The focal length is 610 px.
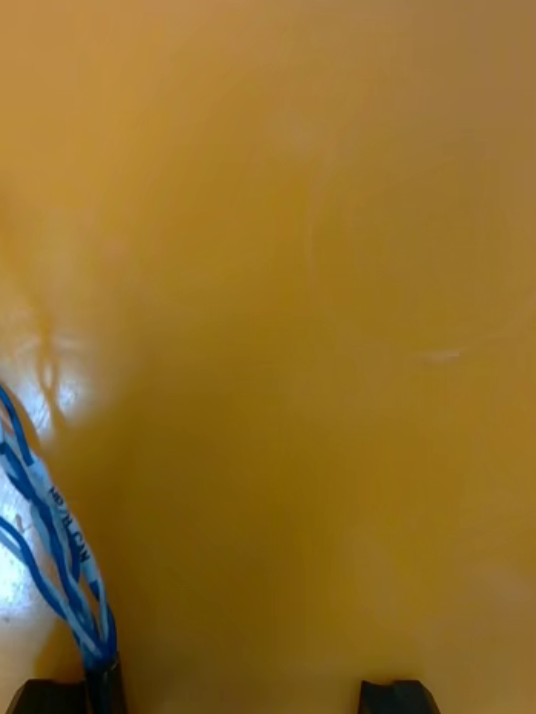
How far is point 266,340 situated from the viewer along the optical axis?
0.08m

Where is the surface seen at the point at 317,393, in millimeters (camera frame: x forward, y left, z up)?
(86, -7, -5)

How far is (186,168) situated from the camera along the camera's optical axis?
0.256ft

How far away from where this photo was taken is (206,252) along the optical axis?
0.08 m

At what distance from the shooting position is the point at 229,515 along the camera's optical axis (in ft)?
0.29

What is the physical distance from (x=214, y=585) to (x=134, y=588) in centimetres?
1.3

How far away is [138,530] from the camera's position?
9.0 centimetres

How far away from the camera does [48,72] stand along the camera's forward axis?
75 millimetres

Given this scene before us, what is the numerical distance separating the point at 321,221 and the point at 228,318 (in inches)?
0.69

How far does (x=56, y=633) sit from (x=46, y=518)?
23 mm

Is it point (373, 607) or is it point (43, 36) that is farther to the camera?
point (373, 607)

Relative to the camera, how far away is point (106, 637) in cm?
9.2

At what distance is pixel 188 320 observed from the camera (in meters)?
0.08

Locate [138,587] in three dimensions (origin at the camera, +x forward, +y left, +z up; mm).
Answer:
(93, 20, -37)

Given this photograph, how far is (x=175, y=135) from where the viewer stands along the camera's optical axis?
77 mm

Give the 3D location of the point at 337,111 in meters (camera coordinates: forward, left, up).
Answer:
(0.077, -0.008, 0.030)

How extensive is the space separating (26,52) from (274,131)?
31 mm

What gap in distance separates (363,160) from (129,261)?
32 mm

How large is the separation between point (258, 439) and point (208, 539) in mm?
18
